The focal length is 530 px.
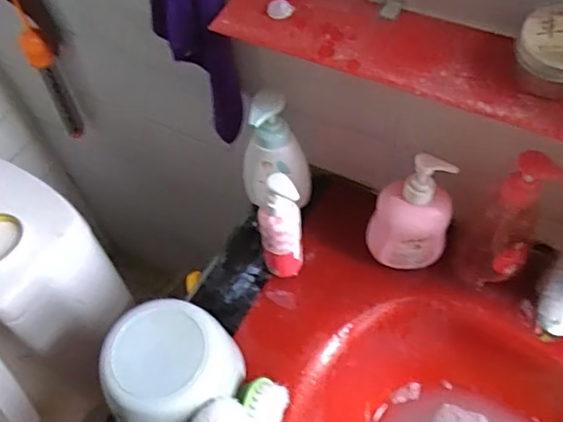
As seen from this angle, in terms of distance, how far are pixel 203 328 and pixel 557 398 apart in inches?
16.96

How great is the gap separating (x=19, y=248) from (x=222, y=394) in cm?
36.6

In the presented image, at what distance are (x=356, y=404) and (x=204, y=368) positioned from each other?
0.731ft

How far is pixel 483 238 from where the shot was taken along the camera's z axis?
610 millimetres

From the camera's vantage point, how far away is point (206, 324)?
1.767 feet

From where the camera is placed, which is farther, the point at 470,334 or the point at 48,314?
the point at 48,314

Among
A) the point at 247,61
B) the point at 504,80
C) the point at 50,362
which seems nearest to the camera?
the point at 504,80

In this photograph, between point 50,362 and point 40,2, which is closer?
point 40,2

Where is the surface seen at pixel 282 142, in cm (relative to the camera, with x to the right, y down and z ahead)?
(0.1, -8.2, 62.9)

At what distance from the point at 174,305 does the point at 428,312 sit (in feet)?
1.05

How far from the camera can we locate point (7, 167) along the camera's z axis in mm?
772

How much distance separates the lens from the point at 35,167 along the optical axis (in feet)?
4.07

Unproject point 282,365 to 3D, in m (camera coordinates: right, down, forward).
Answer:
(0.001, 0.181, 0.617)

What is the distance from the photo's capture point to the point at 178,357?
520 millimetres

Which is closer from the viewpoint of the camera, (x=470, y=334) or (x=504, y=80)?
(x=504, y=80)

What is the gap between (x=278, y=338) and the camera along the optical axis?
2.074 feet

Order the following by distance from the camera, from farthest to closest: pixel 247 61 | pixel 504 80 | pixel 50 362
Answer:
1. pixel 50 362
2. pixel 247 61
3. pixel 504 80

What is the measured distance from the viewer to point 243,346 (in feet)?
2.06

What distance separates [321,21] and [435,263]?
340mm

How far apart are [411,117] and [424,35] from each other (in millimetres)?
162

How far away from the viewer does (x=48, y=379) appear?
37.81 inches

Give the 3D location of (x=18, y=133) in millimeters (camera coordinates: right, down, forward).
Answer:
(-583, -172, 1166)

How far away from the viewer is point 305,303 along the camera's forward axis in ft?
2.13
